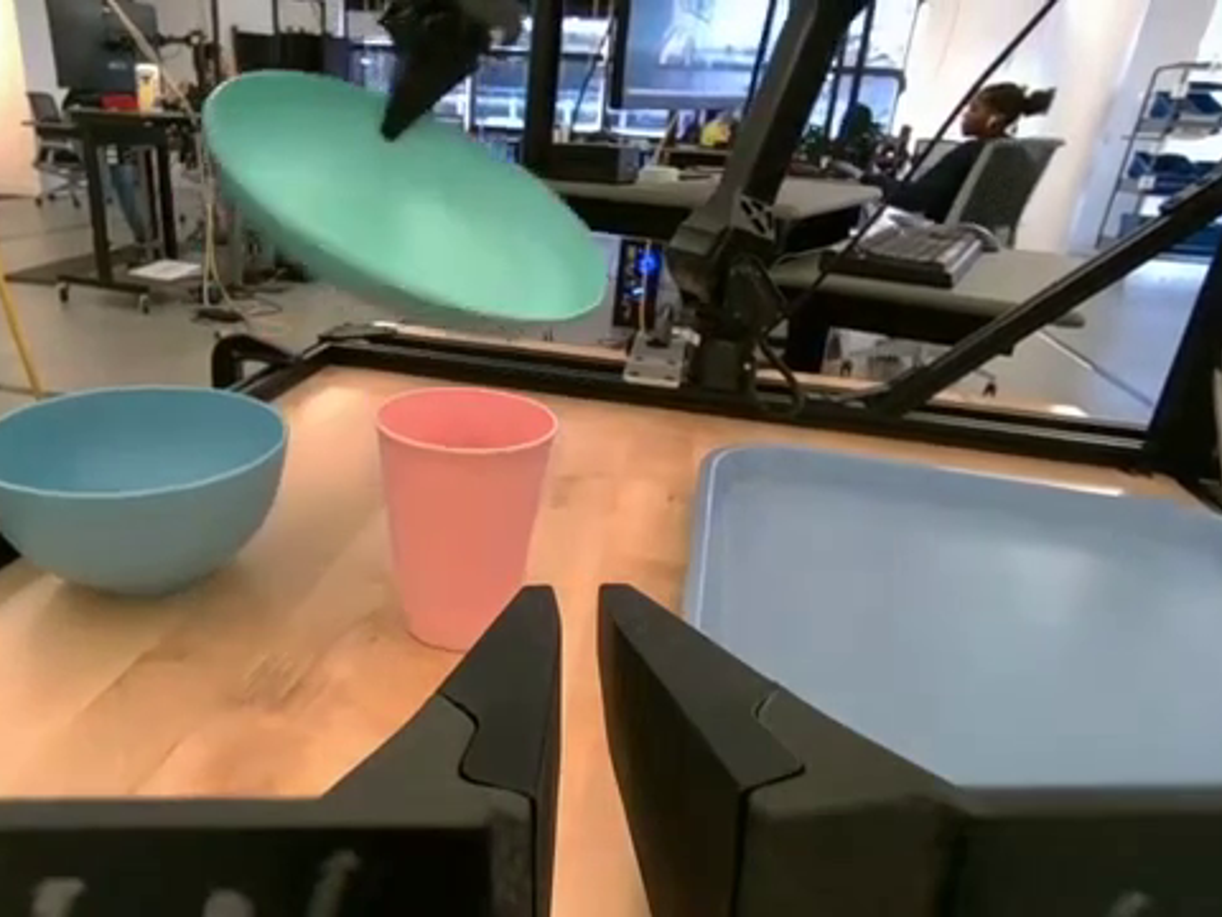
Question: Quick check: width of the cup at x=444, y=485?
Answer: Roughly 7 centimetres.

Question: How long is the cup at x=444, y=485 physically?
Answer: 12 centimetres end to end.

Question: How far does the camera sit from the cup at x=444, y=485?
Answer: That's 34 centimetres.

